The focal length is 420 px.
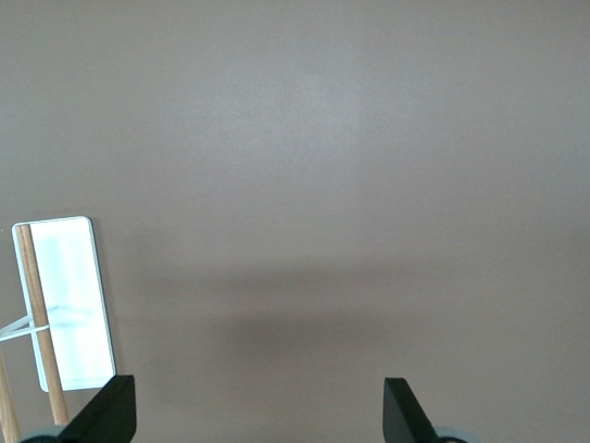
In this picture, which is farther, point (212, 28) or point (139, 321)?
point (139, 321)

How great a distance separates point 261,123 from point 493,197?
0.316 metres

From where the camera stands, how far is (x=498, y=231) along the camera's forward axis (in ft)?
1.816

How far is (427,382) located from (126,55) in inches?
23.27

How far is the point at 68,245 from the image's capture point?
0.561 m

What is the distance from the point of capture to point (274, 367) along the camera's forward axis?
1.896 feet

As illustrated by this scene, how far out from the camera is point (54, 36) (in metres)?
0.534

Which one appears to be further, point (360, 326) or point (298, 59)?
point (360, 326)

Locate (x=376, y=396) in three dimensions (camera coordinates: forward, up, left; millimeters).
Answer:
(580, -243, -113)

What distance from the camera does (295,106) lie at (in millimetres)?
540

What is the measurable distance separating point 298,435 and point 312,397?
6.1cm

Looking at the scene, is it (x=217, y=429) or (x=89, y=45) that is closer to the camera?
(x=89, y=45)

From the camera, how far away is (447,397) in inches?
22.80

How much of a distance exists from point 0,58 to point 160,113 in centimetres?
22.0

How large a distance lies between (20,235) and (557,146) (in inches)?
25.84

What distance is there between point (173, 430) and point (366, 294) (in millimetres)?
337

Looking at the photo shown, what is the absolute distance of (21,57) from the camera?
538mm

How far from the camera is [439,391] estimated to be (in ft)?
1.897

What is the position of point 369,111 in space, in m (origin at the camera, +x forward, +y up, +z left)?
(0.539, 0.140, -0.095)

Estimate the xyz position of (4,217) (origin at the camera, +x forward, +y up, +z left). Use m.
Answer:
(0.561, 0.005, 0.394)

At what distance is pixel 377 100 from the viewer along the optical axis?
53.8 centimetres
